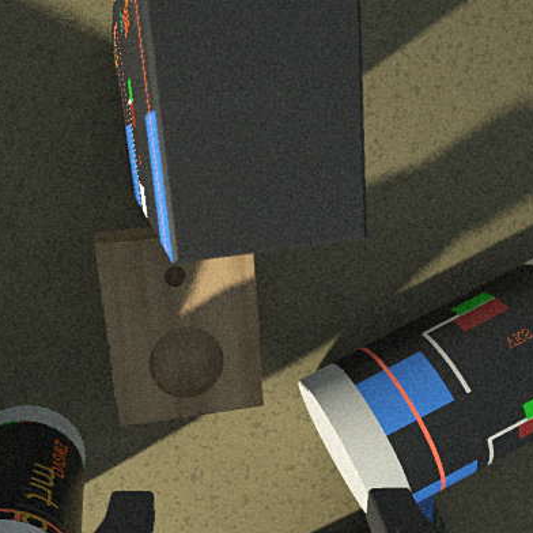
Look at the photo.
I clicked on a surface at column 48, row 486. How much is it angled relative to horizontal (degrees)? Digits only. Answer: 90
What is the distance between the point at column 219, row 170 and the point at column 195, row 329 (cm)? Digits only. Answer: 14.4
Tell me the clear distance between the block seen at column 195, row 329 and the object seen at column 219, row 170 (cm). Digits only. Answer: 1.4
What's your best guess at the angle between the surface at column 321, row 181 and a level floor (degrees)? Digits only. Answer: 0
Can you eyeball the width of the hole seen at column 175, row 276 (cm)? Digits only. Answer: 0.8
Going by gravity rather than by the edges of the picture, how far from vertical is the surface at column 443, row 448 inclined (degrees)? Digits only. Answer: 89
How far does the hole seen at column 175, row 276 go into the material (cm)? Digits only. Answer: 0.5
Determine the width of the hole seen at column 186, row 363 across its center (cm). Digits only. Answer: 2.8
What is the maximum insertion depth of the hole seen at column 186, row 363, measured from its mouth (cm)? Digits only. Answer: 0.7
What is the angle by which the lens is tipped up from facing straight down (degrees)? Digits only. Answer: 18
